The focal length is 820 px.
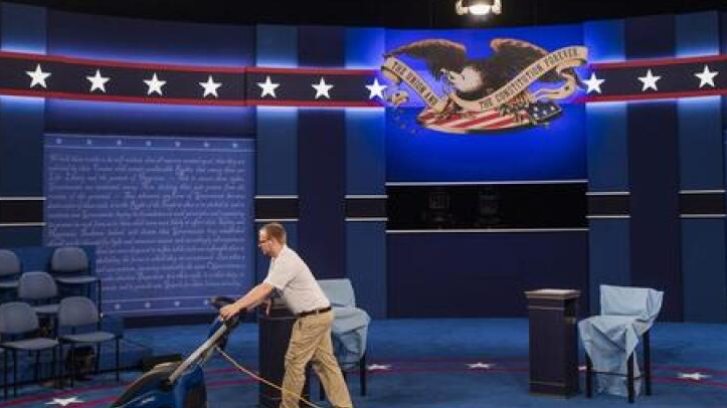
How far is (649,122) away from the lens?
12.8 m

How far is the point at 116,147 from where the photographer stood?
12.4m

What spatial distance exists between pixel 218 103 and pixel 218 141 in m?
0.61

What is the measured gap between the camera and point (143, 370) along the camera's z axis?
924 cm

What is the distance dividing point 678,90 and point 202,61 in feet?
24.0

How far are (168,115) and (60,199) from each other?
2.06m

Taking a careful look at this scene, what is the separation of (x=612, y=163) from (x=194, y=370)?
8561 millimetres

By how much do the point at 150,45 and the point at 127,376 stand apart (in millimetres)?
5681

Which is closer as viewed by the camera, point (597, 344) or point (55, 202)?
point (597, 344)

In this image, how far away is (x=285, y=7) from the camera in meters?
13.7

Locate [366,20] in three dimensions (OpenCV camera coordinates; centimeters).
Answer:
(5, -309, 1388)

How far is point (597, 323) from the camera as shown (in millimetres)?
7697

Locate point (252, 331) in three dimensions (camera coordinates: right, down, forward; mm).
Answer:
(-1663, 1913, 12267)

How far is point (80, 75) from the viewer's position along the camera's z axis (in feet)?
39.3

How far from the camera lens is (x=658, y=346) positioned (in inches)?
413

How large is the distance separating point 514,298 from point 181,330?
5.29m

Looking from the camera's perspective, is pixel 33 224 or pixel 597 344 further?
pixel 33 224

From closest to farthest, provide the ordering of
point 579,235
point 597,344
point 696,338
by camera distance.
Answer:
point 597,344 < point 696,338 < point 579,235

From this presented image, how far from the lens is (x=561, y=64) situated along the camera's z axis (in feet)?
42.9

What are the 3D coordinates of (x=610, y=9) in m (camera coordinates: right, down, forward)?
(4.02, -3.16, 13.44)

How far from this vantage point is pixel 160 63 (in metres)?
12.6

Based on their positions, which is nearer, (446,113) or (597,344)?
(597,344)

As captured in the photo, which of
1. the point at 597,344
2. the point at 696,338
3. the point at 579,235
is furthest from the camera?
the point at 579,235
